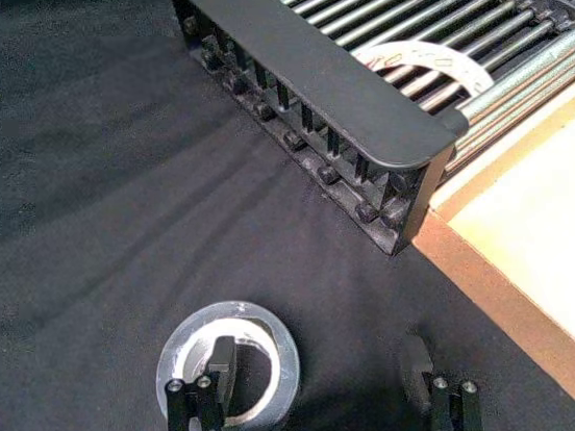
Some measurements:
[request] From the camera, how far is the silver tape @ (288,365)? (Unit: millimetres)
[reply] 167 millimeters
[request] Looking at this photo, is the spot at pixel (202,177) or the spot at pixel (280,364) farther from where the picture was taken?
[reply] the spot at pixel (202,177)
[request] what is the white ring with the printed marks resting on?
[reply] it's resting on the metal rollers of the black rack.
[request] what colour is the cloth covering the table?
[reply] the cloth is black.
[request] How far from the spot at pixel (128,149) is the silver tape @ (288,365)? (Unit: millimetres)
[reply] 176 millimeters
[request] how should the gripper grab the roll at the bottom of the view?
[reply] pinch its rim, one finger through the hole
